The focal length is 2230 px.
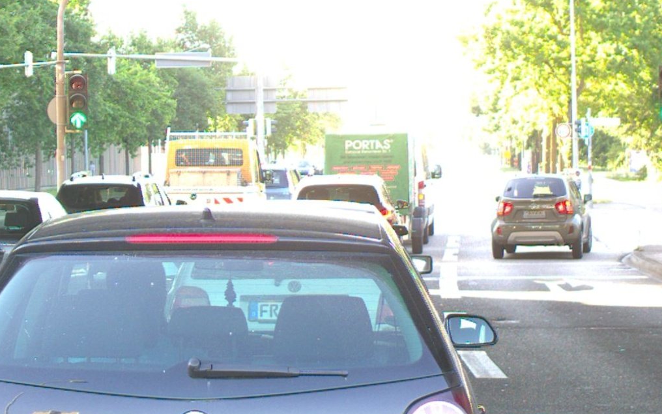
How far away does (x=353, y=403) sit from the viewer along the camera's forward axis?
560 cm

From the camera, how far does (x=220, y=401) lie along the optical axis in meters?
5.59

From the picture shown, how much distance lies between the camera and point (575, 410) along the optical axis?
15.3m

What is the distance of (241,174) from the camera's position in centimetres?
4553

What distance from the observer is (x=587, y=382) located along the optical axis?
57.2 ft

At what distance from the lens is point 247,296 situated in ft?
19.0

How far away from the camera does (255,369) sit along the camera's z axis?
5.66 meters

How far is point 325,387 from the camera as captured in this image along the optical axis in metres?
5.54
